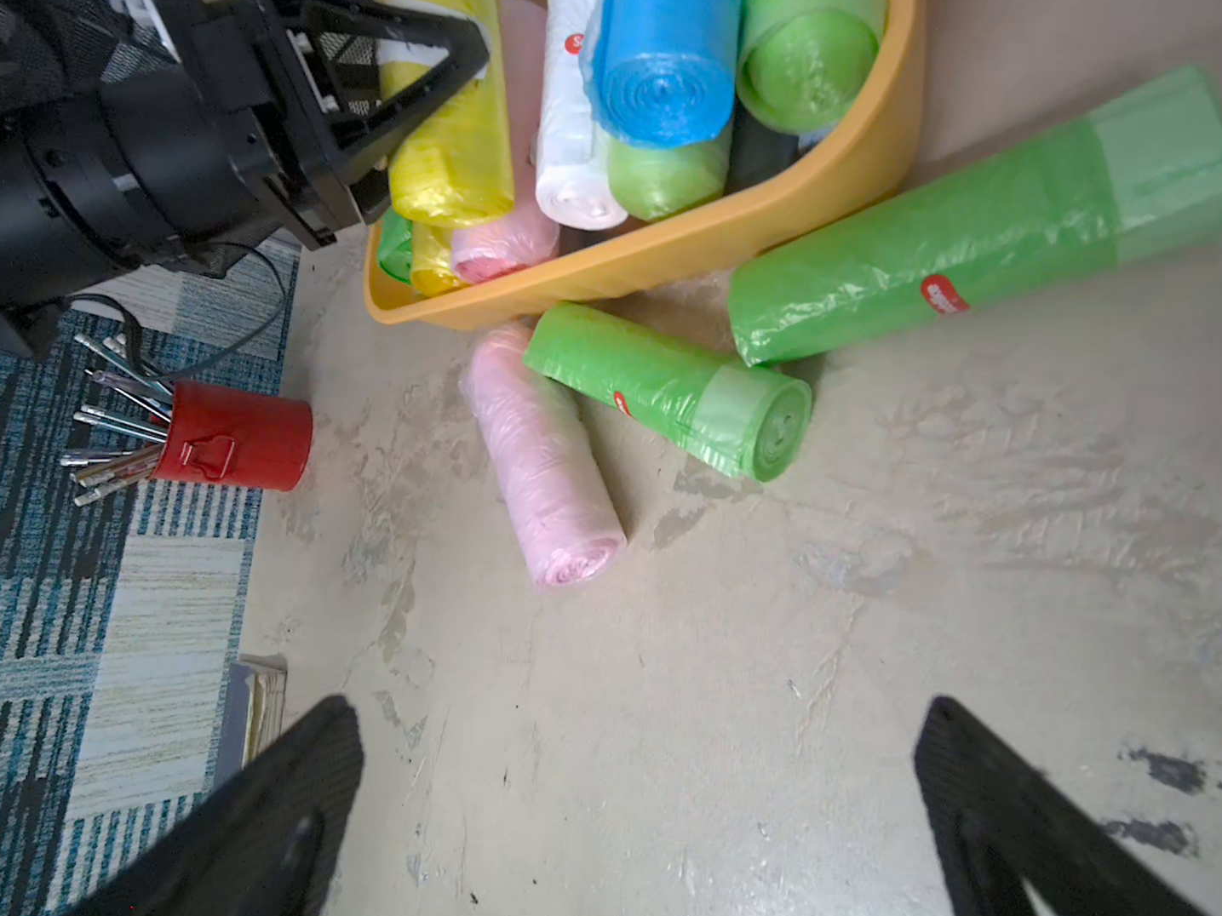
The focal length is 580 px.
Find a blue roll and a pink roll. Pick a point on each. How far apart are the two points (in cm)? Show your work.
Blue roll: at (667, 47), depth ≈ 17.2 cm
Pink roll: at (559, 505), depth ≈ 28.4 cm
Difference in the image plane ≈ 15.2 cm
Depth difference = 28.4 − 17.2 = 11.2 cm
Straight-line distance = √(difference in the image plane² + depth difference²) = √(15.2² + 11.2²) = 18.9 cm
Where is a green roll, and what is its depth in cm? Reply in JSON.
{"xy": [729, 412], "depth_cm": 23.0}
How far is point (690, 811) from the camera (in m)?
0.252
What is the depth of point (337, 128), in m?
0.217
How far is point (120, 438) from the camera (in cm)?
54.9
